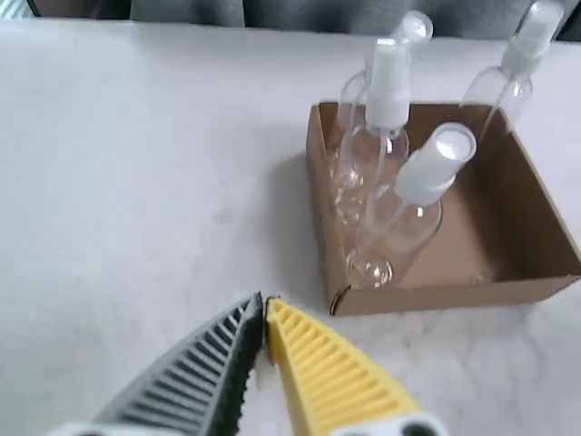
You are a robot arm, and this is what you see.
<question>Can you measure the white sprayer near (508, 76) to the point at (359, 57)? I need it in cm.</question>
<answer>approximately 17.9 centimeters</answer>
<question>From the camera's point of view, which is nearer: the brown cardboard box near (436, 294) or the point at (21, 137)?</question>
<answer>the brown cardboard box near (436, 294)</answer>
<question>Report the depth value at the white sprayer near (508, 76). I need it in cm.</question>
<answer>approximately 27.2 centimeters</answer>
